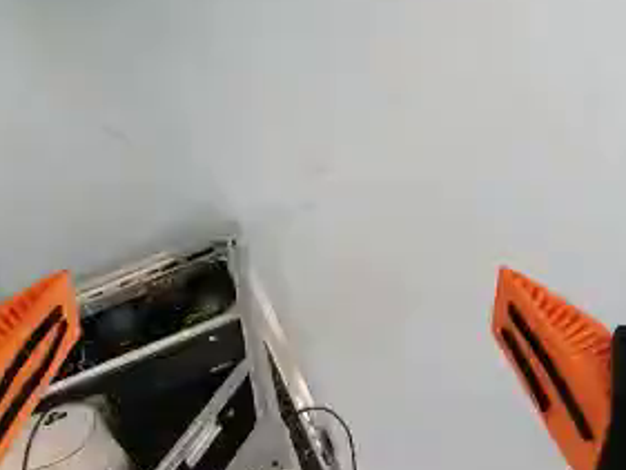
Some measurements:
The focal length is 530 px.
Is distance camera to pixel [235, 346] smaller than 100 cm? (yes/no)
yes
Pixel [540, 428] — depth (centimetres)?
137.1 cm
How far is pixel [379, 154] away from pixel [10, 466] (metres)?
0.711 m
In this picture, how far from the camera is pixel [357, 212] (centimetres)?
101.0 cm
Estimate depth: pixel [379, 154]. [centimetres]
96.9 cm
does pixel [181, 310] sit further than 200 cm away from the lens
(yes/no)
no
